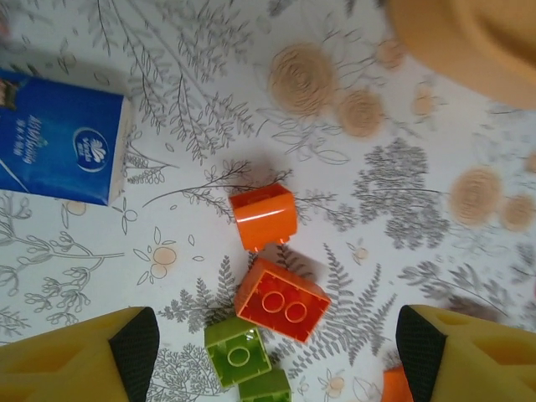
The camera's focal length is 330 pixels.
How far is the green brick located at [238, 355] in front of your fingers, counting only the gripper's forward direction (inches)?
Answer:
2.5in.
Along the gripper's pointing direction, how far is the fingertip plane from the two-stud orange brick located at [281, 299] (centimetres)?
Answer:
7.6cm.
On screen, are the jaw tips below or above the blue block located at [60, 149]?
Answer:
Below.
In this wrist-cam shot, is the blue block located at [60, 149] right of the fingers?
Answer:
No.
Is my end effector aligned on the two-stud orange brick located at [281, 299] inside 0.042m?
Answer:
No.
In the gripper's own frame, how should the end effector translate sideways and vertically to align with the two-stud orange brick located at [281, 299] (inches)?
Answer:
0.2in right, 2.4in down.
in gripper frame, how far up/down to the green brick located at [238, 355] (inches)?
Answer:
3.7in down.
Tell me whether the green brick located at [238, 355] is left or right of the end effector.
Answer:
Left.
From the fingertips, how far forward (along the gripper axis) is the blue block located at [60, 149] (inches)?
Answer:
2.7in.
